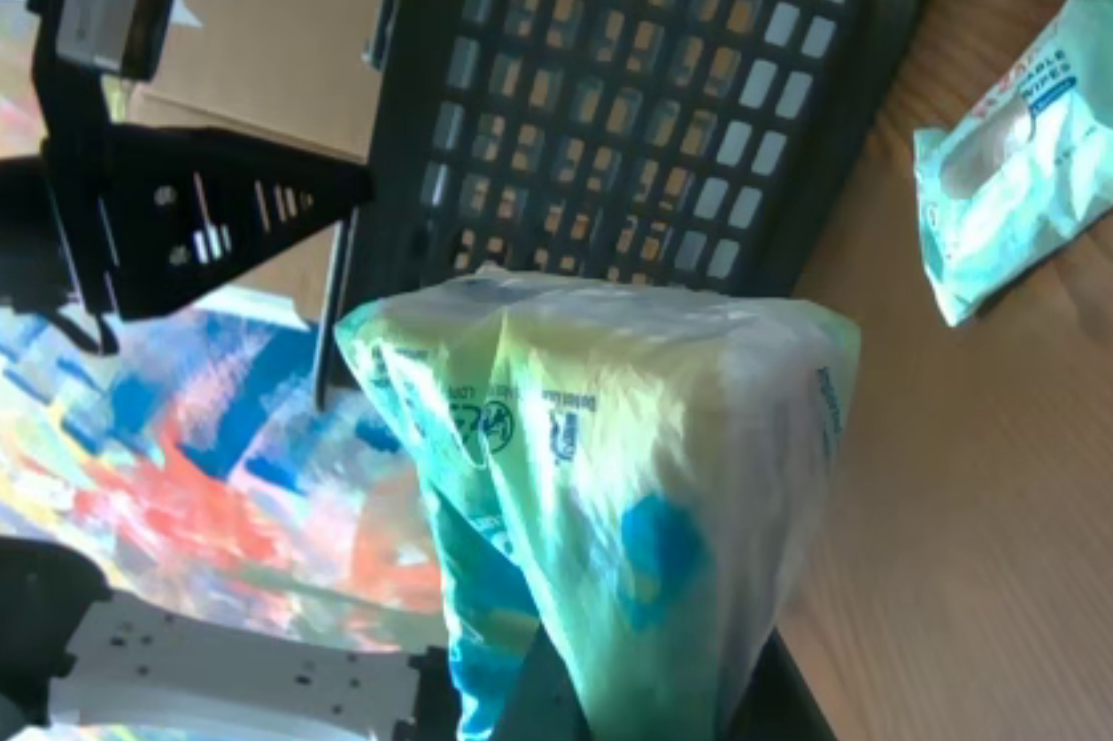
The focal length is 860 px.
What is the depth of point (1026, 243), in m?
0.302
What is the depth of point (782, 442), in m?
0.075
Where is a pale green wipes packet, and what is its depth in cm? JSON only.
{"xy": [1090, 115], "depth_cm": 26.2}
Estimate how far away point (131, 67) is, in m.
0.319
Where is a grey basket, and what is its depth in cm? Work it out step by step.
Position in the image: (646, 27)
Edge pixels: (381, 100), (877, 100)
Apparent size = 877 - 381 = 496 px
True size ≈ 27.9 cm
Depth = focal length · true size / apparent size = 860 · 27.9 / 496 = 48.4 cm
